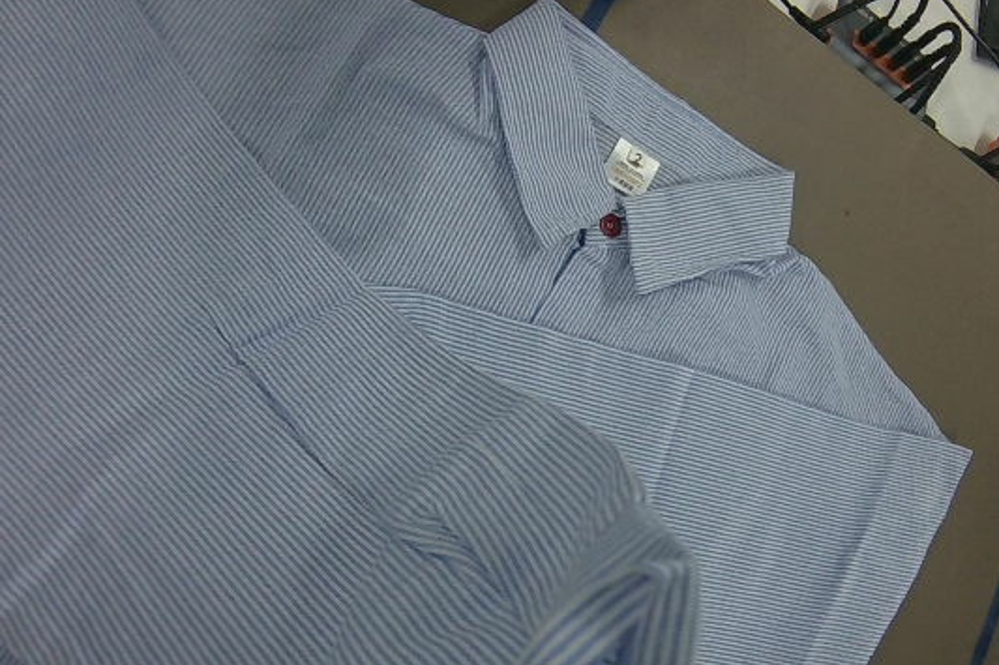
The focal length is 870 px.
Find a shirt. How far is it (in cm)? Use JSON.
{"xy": [310, 561], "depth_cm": 30.9}
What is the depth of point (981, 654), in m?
0.55
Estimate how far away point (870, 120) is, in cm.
51.8
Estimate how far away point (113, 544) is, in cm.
30.9
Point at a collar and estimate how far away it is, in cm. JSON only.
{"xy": [715, 210], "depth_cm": 46.3}
